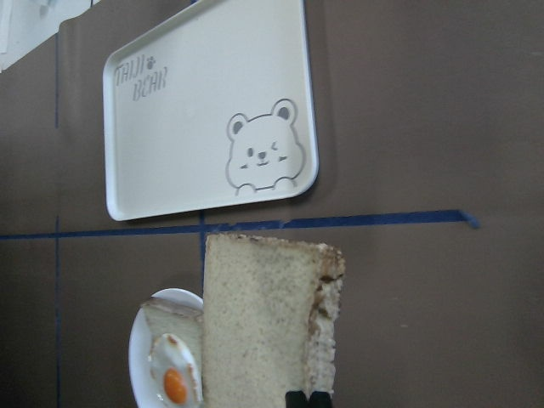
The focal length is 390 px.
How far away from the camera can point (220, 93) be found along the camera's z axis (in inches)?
19.36

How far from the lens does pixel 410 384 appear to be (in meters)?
0.337

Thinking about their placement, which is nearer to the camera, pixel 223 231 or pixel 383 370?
pixel 383 370

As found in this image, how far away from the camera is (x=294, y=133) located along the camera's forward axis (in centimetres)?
42.1

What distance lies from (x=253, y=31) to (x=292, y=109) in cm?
11.7

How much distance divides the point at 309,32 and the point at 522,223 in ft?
0.898

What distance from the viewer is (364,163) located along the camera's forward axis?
14.61 inches

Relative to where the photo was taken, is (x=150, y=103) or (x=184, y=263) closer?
(x=184, y=263)

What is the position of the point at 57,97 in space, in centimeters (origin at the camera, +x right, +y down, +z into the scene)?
(-42.4, -20.7, 77.2)

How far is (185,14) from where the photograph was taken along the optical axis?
1.748 ft

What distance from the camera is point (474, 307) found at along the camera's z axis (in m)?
0.310

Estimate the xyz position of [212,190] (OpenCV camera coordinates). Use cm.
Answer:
(-7.5, -1.5, 49.1)

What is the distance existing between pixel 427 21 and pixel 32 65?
84.5 centimetres

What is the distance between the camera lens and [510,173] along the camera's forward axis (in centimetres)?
29.8

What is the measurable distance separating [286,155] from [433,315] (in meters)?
0.212

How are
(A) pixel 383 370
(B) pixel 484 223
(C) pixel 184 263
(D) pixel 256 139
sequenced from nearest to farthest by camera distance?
(B) pixel 484 223 → (A) pixel 383 370 → (D) pixel 256 139 → (C) pixel 184 263

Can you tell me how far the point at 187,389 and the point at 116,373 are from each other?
8.64 inches

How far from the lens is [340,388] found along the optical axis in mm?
376

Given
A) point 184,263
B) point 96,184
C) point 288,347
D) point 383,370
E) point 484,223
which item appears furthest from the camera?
point 96,184

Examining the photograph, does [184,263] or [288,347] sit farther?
[184,263]

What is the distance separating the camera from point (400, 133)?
35.1 centimetres

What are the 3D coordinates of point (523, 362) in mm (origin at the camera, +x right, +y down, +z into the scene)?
(184, 118, 288)

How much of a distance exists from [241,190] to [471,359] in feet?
0.927
